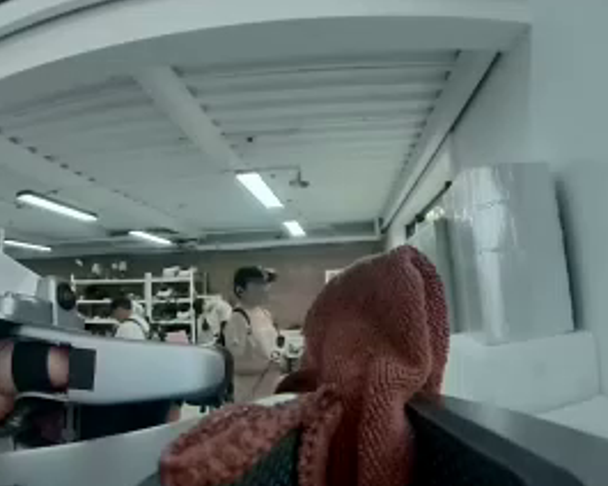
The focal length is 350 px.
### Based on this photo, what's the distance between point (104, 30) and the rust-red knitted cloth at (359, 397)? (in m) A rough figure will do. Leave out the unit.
2.0

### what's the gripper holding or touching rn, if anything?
a reddish knitted cloth

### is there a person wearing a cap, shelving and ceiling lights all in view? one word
yes

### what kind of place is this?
indoor workshop or lab

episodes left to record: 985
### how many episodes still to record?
985 episodes

